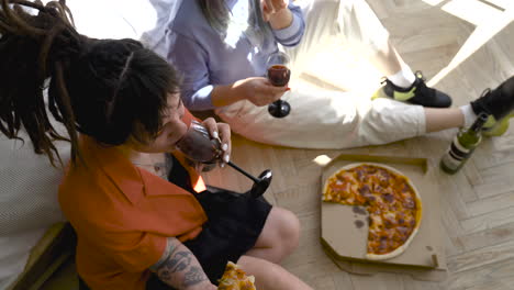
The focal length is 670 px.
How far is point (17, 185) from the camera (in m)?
1.556
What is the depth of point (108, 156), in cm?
140.9
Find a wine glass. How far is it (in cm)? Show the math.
Pixel: (214, 153)
Opposite edges: (183, 135), (267, 188)
Size in pixels = √((267 − 183)² + (188 − 135)²) = 99 px
Real size ≈ 22.5 cm
Distance = focal length × real size / size in pixels = 670 × 22.5 / 99 = 152.3 cm
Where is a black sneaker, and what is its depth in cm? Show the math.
Pixel: (414, 93)
Opposite edges: (379, 89), (450, 99)
Size in pixels = √((450 − 379)² + (99 − 89)²) = 72 px
Real size ≈ 21.8 cm
Distance = focal length × real size / size in pixels = 670 × 21.8 / 72 = 202.9 cm
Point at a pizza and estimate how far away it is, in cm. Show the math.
Pixel: (379, 204)
Opposite edges: (345, 166), (410, 242)
Size in pixels = √((410 − 345)² + (242 − 166)²) = 100 px
Real size ≈ 28.6 cm
Distance = focal length × real size / size in pixels = 670 × 28.6 / 100 = 191.6 cm
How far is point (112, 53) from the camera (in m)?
1.262
